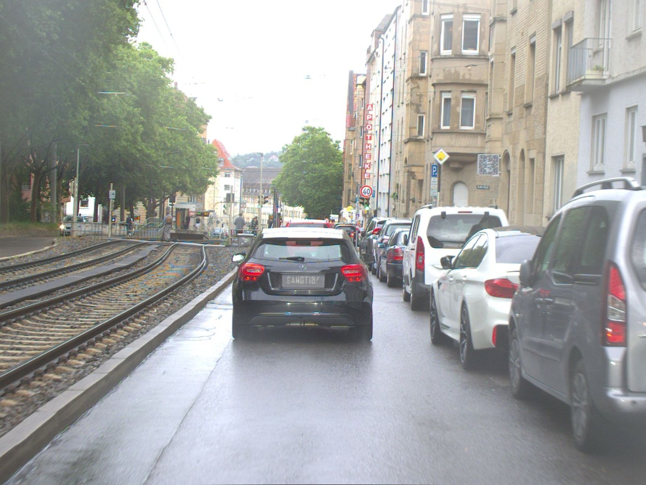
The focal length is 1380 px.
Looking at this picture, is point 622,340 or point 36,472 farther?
point 622,340

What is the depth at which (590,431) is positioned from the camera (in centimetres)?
920

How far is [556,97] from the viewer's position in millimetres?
38210

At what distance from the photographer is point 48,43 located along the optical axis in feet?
200

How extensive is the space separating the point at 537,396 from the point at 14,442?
5079mm

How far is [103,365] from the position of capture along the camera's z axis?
46.7ft

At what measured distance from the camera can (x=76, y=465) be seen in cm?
850

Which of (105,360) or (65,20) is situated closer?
(105,360)

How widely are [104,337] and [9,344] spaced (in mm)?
1179

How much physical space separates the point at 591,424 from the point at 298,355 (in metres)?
7.13

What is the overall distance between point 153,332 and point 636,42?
51.2ft

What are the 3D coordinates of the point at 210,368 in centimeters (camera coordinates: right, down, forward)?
(-114, 127, 1405)

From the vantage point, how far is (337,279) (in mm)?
16287

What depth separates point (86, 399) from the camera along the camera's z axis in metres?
10.4

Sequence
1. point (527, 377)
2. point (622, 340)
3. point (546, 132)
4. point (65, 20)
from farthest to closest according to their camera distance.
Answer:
1. point (65, 20)
2. point (546, 132)
3. point (527, 377)
4. point (622, 340)

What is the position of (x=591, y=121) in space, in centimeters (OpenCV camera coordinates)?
(651, -289, 3352)

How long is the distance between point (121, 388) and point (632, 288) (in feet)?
16.9

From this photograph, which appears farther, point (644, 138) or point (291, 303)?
point (644, 138)

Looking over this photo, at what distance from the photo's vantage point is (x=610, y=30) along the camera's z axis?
105 ft

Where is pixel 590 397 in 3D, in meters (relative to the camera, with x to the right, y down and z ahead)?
(1.78, 1.02, 9.21)

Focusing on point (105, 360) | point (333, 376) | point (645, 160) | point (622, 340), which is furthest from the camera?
point (645, 160)

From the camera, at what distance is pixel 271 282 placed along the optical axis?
1657 centimetres

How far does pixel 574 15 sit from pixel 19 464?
99.6 feet
